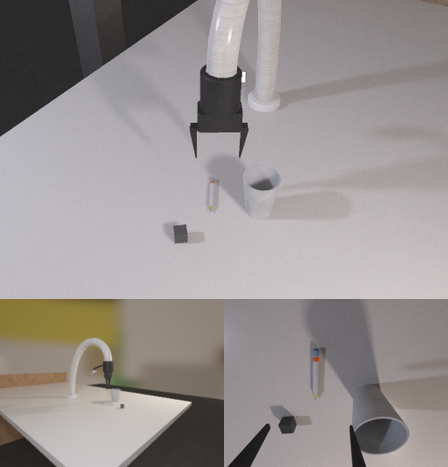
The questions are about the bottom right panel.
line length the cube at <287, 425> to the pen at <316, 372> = 12.9 centimeters
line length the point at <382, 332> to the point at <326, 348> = 9.0 centimeters
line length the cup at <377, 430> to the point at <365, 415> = 7.3 centimeters
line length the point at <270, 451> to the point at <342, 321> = 36.8 centimeters
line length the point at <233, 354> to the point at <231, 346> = 1.4 centimeters
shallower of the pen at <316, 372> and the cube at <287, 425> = the pen
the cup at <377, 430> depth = 22.9 centimeters
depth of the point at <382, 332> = 20.5 centimeters
